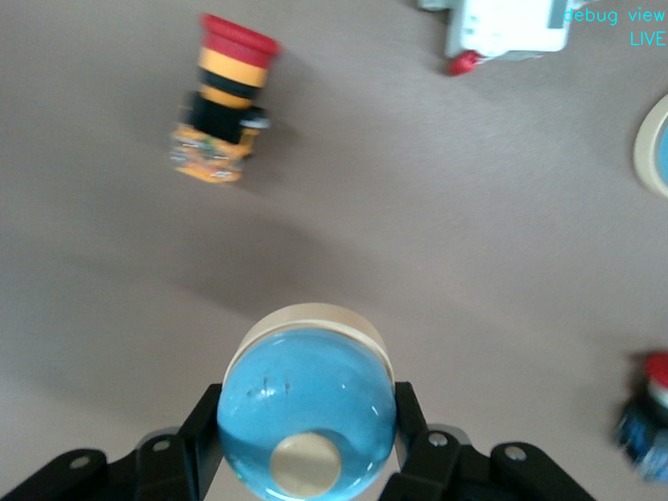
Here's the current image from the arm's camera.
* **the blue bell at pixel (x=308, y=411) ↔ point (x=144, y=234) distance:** 187 mm
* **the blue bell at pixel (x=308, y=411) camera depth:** 113 mm
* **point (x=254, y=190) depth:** 239 mm
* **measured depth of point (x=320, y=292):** 258 mm
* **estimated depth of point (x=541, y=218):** 235 mm
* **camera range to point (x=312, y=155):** 231 mm
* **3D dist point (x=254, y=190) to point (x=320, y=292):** 75 mm
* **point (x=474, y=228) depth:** 239 mm
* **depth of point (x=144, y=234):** 252 mm
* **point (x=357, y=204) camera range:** 238 mm
